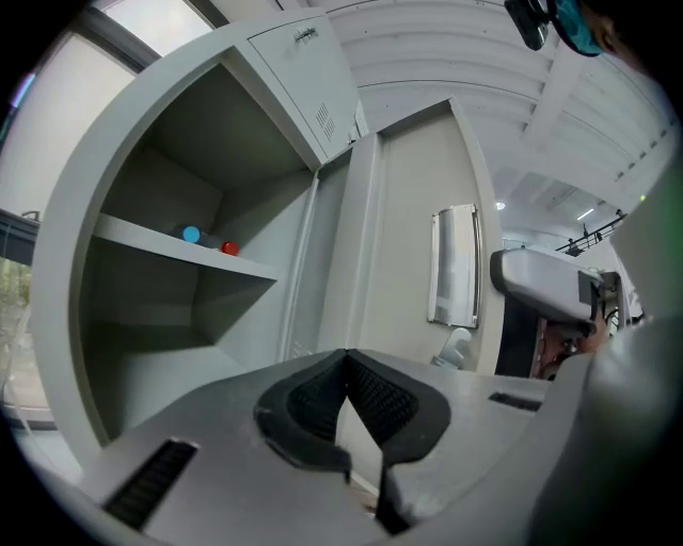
How much distance separates the camera from point <259, 269>, in cm? -> Depth: 25 centimetres.
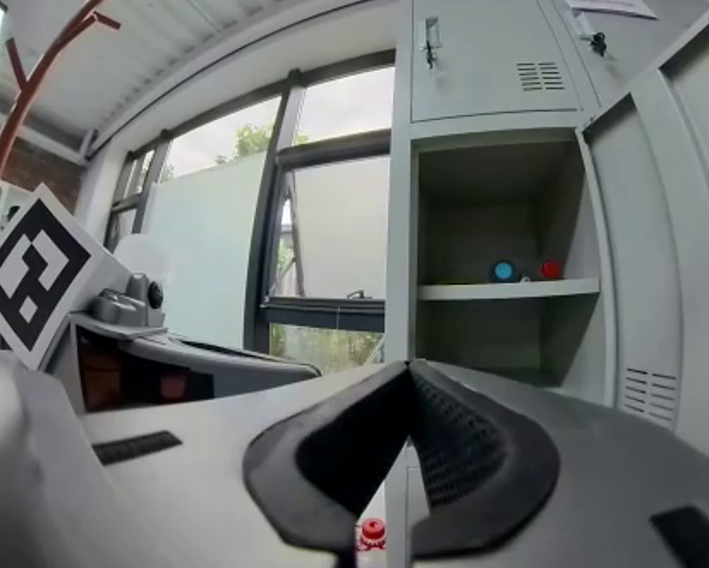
How much distance separates the camera from point <332, 213>, in cm? -> Depth: 136 centimetres.
